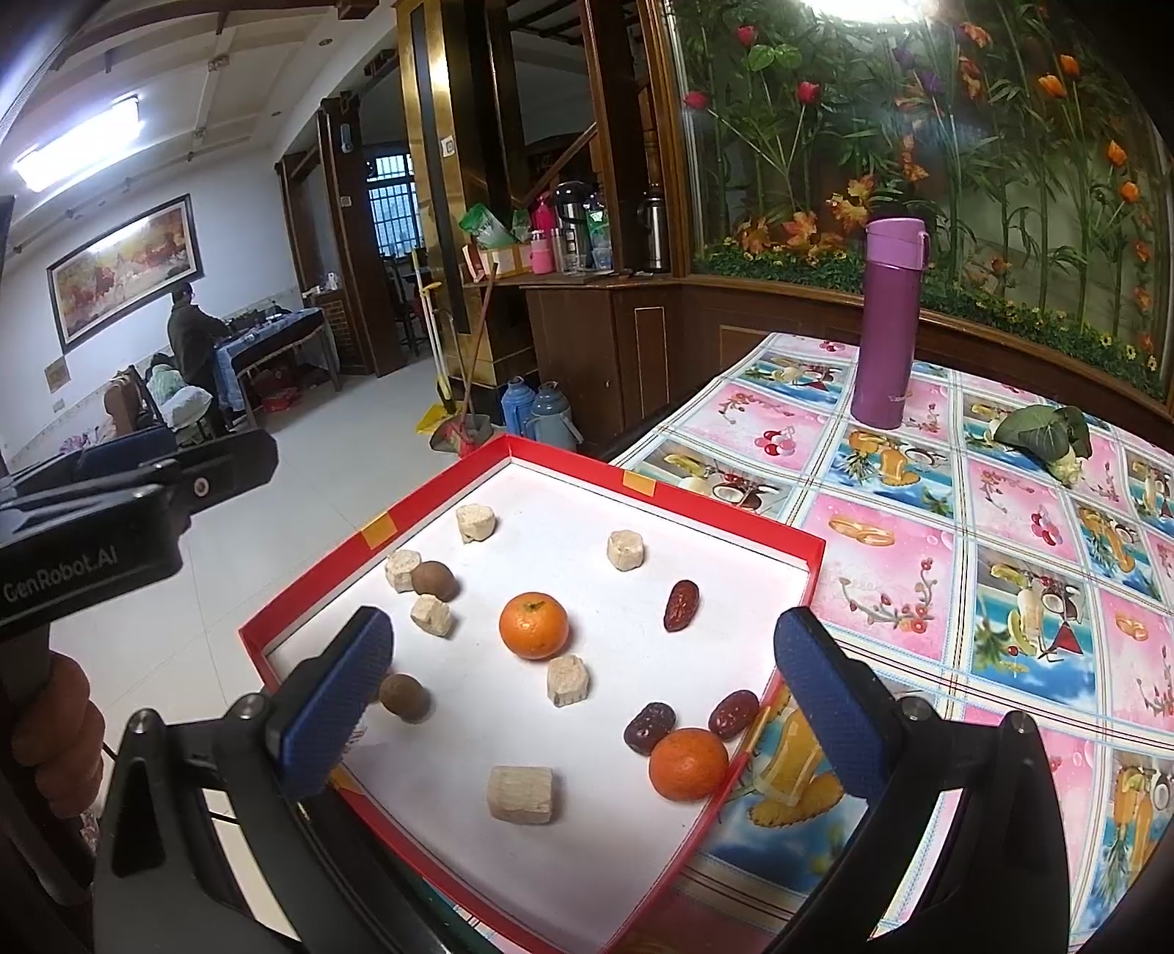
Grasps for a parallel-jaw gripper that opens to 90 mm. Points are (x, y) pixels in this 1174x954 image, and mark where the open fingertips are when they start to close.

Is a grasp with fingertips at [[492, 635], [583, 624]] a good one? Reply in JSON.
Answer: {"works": true}

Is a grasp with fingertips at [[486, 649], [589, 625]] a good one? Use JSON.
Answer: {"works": true}

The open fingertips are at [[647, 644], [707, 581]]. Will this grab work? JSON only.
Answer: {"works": true}

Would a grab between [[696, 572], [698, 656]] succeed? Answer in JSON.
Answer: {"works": false, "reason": "slips"}

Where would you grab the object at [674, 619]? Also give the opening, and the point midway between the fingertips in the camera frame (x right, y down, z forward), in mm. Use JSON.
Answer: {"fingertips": [[648, 605], [714, 616]], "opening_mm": 38, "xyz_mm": [56, 71, 241]}

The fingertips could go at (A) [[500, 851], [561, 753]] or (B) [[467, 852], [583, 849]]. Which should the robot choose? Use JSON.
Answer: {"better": "A", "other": "misses"}

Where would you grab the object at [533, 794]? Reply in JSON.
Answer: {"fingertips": [[473, 795], [583, 800]]}

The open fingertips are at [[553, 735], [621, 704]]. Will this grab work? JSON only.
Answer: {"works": false, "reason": "misses"}

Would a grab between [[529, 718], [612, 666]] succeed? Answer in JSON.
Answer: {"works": true}

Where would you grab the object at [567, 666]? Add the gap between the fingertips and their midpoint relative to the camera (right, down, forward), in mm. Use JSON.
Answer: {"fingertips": [[526, 691], [609, 677]], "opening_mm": 42, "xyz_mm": [-7, 99, 209]}

